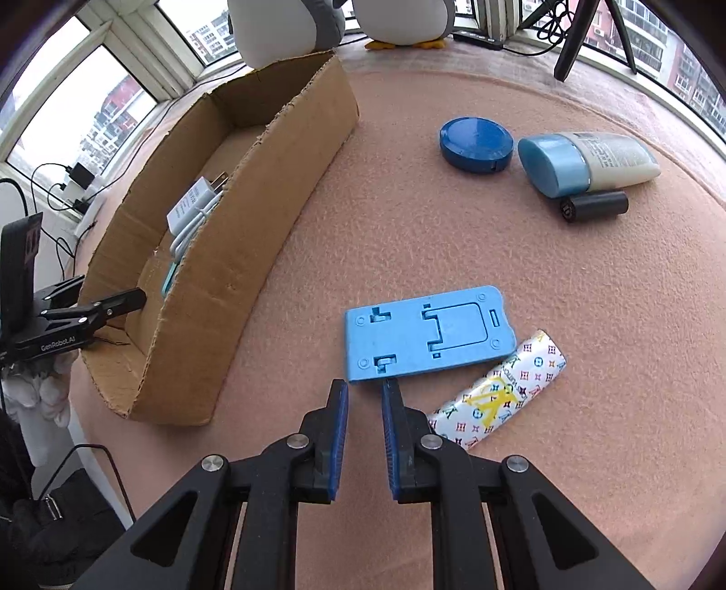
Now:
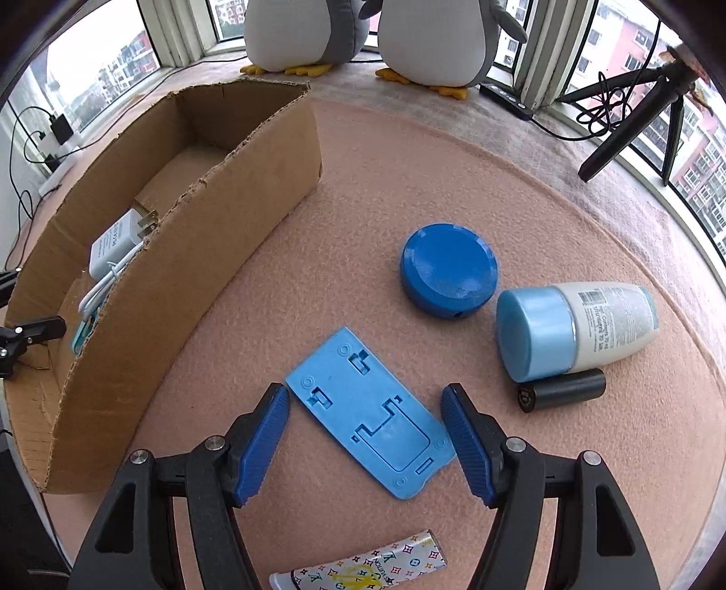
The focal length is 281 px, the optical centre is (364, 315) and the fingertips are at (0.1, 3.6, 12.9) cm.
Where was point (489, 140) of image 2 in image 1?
[474, 68]
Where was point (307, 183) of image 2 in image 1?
[351, 120]
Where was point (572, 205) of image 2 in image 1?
[555, 96]
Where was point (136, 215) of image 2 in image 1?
[207, 182]
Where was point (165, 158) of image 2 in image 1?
[213, 146]
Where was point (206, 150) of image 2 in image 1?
[247, 130]
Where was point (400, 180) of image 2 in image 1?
[419, 105]
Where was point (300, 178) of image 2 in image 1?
[345, 117]
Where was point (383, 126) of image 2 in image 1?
[390, 78]
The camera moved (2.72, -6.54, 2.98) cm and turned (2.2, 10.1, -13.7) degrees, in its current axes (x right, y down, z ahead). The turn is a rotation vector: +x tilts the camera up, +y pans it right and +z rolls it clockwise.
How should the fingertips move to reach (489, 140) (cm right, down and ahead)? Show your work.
Match in image 1: (474, 68)
Lens distortion: too large to triangulate
Depth by eye ≈ 18.5 cm
Right of the camera ≈ 10.5 cm
Down from the camera ≈ -14.7 cm
From the fingertips = (right, down, depth) - fingertips = (10.5, -14.7, 18.5) - (0.1, 3.6, 12.9) = (10.4, -18.3, 5.6) cm
If I closed now, would that point be between the fingertips? no
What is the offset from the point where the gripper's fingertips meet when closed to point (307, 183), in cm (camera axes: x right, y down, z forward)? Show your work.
Match in image 1: (351, 120)
Lens distortion: too large to triangulate
Depth by eye ≈ 14.7 cm
Right of the camera ≈ -3.3 cm
Down from the camera ≈ -7.6 cm
From the fingertips = (right, down, depth) - fingertips = (-3.3, -7.6, 14.7) - (0.1, 3.6, 12.9) = (-3.4, -11.2, 1.8) cm
If I closed now, would that point be between the fingertips? no
